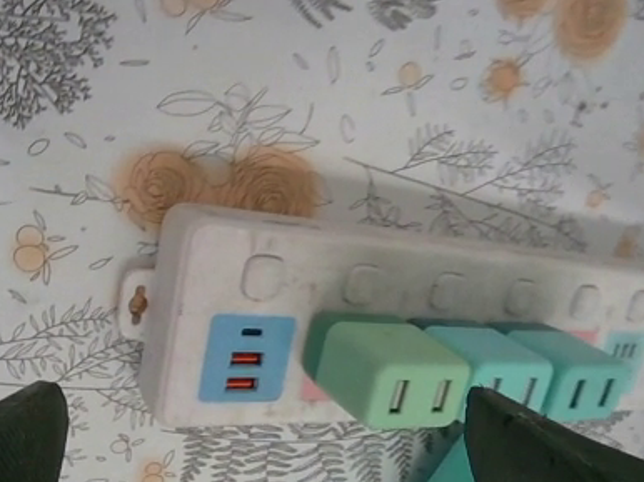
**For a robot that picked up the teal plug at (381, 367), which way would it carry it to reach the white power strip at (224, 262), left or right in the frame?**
left

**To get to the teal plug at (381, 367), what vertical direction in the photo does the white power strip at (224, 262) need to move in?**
down

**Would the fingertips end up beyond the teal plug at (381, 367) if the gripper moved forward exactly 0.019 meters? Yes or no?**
no

